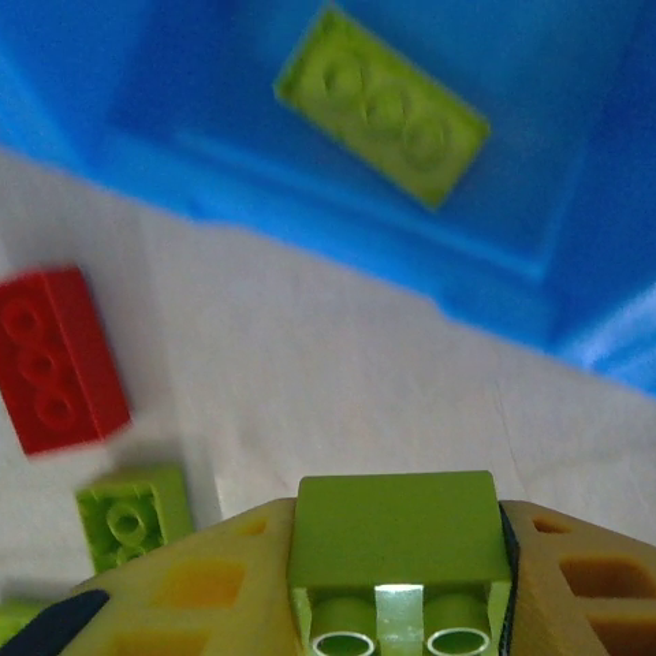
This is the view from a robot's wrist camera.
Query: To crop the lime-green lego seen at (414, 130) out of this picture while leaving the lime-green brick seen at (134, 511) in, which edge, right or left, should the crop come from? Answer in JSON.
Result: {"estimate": "right"}
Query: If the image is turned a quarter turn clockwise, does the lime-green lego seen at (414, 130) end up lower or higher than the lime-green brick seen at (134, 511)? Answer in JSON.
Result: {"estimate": "lower"}
